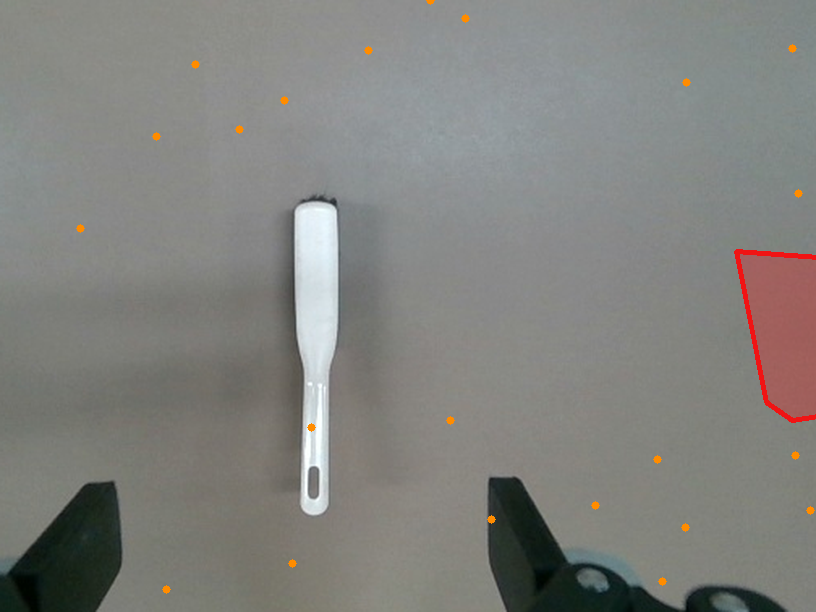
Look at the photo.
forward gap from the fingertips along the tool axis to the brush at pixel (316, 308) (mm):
398
